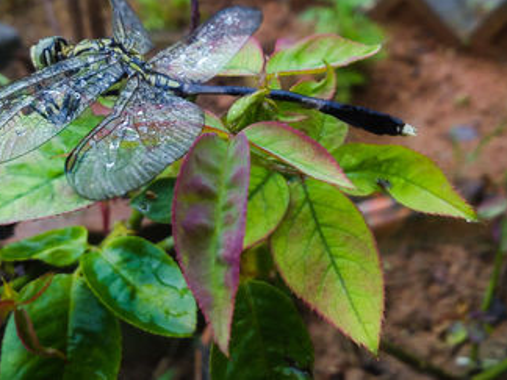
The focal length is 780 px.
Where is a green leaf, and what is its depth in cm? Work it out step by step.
Position in the image: (213, 225)
Endpoints: (213, 135), (221, 349)
Size in pixels = √((221 − 213)² + (349 − 135)²) = 214 px
True size ≈ 3.8 cm
Distance = focal length × true size ÷ size in pixels = 780 × 3.8 ÷ 214 = 13.9 cm
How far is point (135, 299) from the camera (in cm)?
16.4
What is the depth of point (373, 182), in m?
0.165
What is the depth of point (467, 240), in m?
0.304
